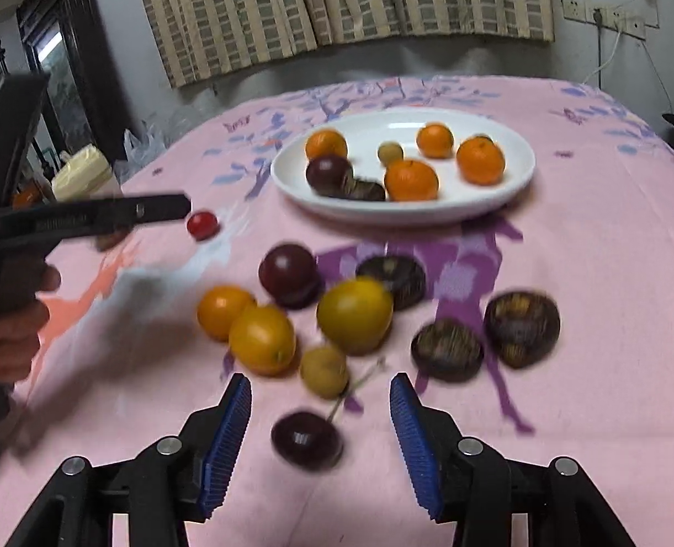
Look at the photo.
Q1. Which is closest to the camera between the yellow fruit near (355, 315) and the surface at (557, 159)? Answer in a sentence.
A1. When the yellow fruit near (355, 315) and the surface at (557, 159) are compared by distance to the camera, the closer is the yellow fruit near (355, 315).

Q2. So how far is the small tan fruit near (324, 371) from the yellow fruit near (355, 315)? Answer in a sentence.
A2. The direct distance between the small tan fruit near (324, 371) and the yellow fruit near (355, 315) works out to 3.2 cm.

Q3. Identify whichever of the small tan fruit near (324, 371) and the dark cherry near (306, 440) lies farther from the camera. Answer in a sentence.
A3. For the small tan fruit near (324, 371) versus the dark cherry near (306, 440), the deeper object is the small tan fruit.

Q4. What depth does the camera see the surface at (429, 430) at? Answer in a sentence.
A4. The distance between the lens and the surface at (429, 430) is 8.3 cm.

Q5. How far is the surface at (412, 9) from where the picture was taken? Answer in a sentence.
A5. From the lens, the surface at (412, 9) is about 78.4 cm away.

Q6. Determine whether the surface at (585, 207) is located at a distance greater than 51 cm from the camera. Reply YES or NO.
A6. NO.

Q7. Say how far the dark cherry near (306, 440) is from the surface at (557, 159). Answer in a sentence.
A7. A straight line from the dark cherry near (306, 440) to the surface at (557, 159) would be 36.8 cm long.

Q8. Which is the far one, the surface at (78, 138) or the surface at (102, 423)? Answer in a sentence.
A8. Ranking the surface at (78, 138) and the surface at (102, 423) by depth, the farther comes out as the surface at (78, 138).

